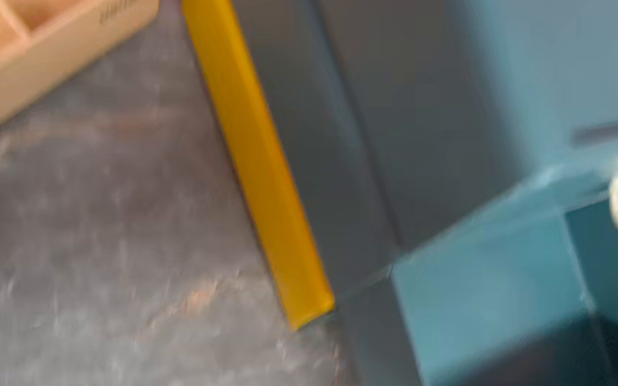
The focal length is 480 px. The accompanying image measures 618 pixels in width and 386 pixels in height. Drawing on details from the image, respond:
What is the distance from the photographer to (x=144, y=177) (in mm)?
319

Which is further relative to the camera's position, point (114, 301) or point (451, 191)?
point (114, 301)

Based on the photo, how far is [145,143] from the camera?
1.074ft

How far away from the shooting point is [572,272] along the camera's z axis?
0.29m

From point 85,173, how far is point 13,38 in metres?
0.06

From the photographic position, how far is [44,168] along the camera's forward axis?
306mm

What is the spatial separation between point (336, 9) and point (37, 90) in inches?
7.46

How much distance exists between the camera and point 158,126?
1.095ft

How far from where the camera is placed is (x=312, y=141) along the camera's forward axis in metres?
0.22

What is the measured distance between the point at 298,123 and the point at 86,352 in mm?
156

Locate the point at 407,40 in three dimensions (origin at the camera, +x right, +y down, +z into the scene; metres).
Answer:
(0.030, -0.041, 0.148)

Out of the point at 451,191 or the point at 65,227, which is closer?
the point at 451,191

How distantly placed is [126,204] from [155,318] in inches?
2.45

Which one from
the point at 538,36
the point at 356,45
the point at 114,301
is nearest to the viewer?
the point at 538,36

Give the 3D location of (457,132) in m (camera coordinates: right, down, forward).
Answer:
(0.041, -0.016, 0.132)

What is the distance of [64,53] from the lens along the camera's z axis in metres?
0.30

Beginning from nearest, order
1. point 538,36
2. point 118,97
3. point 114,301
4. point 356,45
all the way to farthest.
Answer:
point 538,36, point 356,45, point 114,301, point 118,97

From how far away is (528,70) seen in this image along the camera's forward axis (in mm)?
119

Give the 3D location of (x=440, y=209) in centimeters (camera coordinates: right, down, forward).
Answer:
(4.0, 0.4, 14.4)

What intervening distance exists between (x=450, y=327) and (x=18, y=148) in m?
0.24

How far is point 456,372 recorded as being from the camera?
0.24 meters

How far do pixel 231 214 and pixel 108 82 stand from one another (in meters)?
0.09
